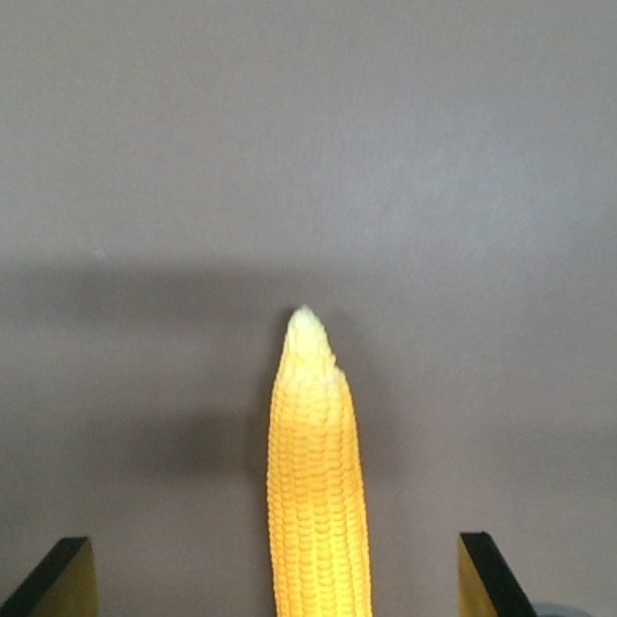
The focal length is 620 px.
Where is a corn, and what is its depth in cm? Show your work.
Position in the image: (317, 488)
Edge pixels: (269, 507), (363, 500)
Size in pixels = sqrt((363 - 269)^2 + (507 - 500)^2) = 94 px
Physical size ≈ 4.2 cm
Depth = focal length * physical size / size in pixels = 620 * 4.2 / 94 = 27.7 cm
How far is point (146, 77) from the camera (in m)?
0.29
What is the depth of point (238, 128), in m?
0.29
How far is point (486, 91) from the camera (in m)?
0.29
